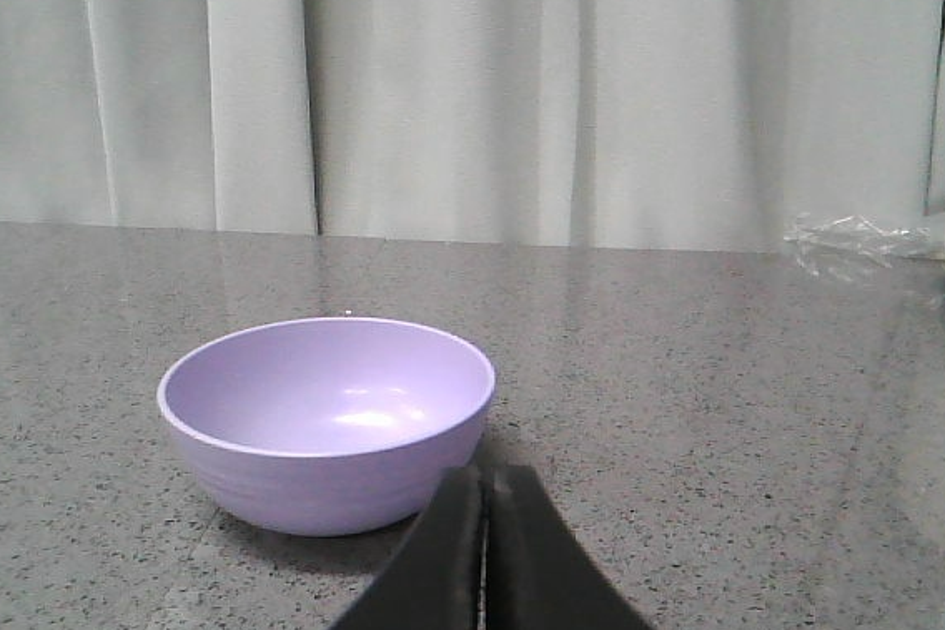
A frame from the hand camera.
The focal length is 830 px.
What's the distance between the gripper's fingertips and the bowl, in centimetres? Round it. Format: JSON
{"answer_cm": 27}
